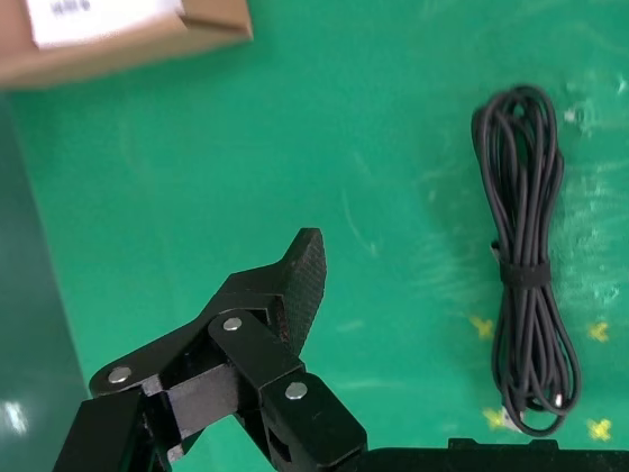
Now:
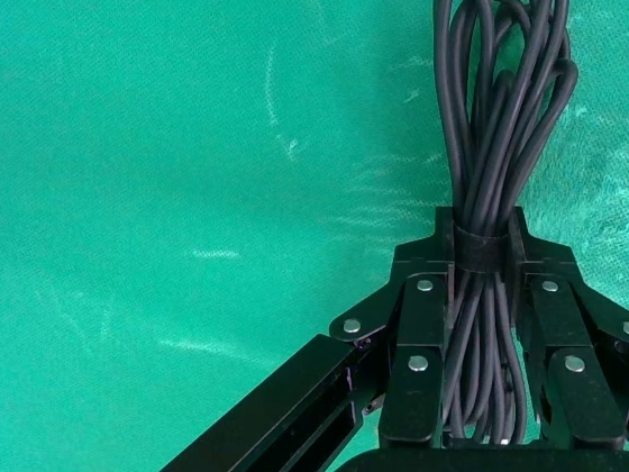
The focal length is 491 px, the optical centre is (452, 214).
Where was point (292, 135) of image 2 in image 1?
[371, 240]
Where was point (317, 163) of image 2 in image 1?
[390, 253]
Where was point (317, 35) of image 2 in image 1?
[366, 180]
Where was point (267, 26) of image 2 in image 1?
[338, 184]
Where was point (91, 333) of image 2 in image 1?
hidden
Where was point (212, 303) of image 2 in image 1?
[358, 356]
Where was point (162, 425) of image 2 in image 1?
hidden
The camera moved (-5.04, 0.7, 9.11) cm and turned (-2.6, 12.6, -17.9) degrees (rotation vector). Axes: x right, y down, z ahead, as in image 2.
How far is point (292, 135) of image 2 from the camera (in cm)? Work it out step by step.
In image 1: (371, 240)
Lens distortion: small
With the camera's turn undone = (371, 240) rotated by (2.6, -12.6, 17.9) degrees = (255, 174)
Disparity in y = 174 - 135 = 39 px
Pixels from centre = 174 - 214 = -40 px
Depth = (focal length · move down - pixels from centre · move ahead) / disparity = (491 · 0.7 - (-40) · 9.11) / 39 = (343.7 - (-364.4)) / 39 = 708.1 / 39 = 18.2 cm
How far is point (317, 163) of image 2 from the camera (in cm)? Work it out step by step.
In image 1: (390, 253)
Lens distortion: small
With the camera's turn undone = (390, 253) rotated by (2.6, -12.6, 17.9) degrees = (271, 193)
Disparity in x = 271 - 317 = -46 px
Pixels from centre = 271 - 452 = -181 px
Depth = (focal length · move right - pixels from centre · move ahead) / disparity = (491 · (-5.04) - (-181) · 9.11) / (-46) = (-2474.64 - (-1648.91)) / (-46) = -825.73 / (-46) = 18.0 cm
